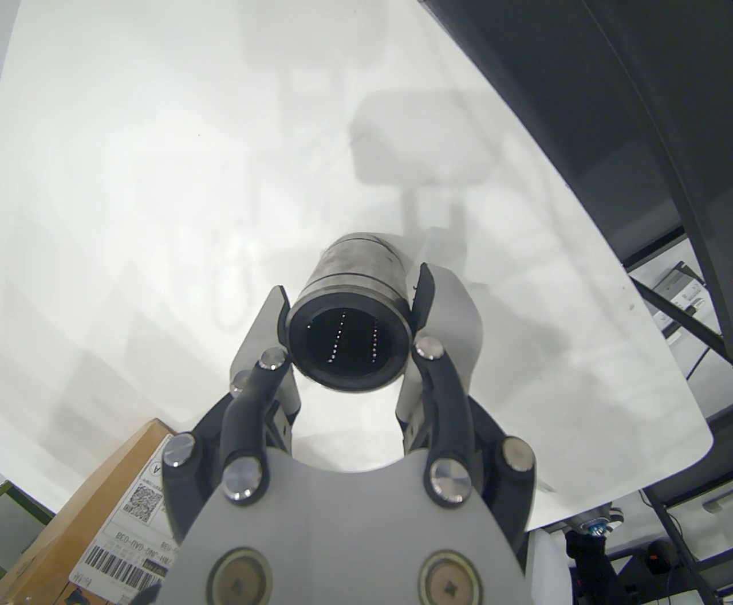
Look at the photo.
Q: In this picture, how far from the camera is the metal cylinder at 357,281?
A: Around 9.7 cm.
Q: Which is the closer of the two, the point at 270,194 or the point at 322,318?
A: The point at 322,318.
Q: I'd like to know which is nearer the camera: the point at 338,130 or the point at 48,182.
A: The point at 338,130.
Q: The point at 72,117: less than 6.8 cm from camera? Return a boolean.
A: False
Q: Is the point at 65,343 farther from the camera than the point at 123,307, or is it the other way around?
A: The point at 65,343.
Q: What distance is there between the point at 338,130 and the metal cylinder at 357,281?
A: Around 8.4 cm.
